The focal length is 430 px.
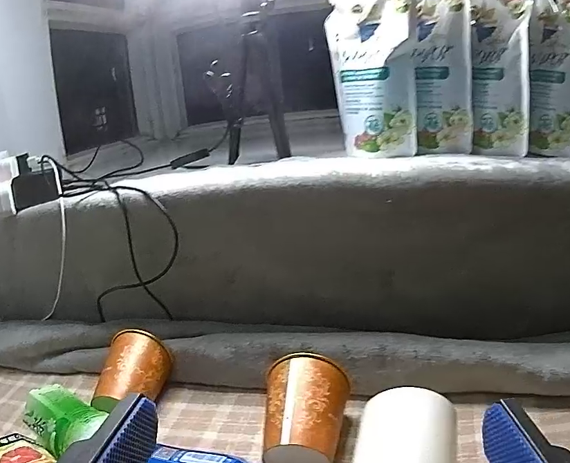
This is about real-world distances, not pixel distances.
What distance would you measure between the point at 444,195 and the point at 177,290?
11.16 inches

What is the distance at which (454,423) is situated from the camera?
25.4 cm

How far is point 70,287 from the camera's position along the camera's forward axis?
0.481m

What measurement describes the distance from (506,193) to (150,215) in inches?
13.29

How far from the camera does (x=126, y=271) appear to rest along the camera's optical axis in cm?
45.0

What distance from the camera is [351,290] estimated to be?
39.7cm

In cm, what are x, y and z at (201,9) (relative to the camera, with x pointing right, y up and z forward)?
(-24.0, 62.8, 106.7)

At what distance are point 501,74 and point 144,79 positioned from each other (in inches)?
39.04

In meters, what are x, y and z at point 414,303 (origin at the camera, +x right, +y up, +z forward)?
(0.123, -0.067, 0.386)

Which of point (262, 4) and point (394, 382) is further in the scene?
point (262, 4)

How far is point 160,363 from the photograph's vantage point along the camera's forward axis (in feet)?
1.303

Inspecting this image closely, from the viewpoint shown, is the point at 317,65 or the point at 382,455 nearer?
the point at 382,455

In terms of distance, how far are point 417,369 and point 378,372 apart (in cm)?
3.6

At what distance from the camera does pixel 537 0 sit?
390 millimetres

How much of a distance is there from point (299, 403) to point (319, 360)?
45 millimetres

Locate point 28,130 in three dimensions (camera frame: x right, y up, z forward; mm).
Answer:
(-483, 203, 684)

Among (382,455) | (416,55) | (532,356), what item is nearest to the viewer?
(382,455)

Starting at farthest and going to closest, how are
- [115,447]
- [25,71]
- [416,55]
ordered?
1. [25,71]
2. [416,55]
3. [115,447]

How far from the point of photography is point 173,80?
1.161 m

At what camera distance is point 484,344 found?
0.334 m

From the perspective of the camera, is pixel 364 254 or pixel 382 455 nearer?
pixel 382 455

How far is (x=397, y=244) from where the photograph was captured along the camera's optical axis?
0.372 metres

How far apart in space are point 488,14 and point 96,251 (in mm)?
521
